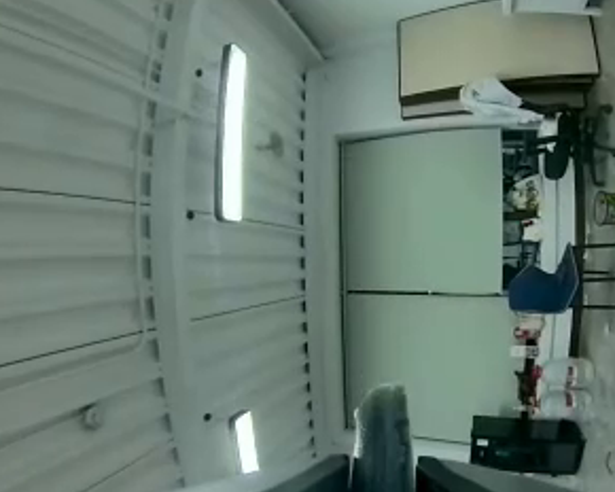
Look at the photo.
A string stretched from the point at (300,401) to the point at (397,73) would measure 12.8 feet.
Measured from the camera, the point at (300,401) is 11.4 feet away.
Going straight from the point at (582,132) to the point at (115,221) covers 11.6 feet.
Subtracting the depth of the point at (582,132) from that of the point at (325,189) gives 5.3 feet.
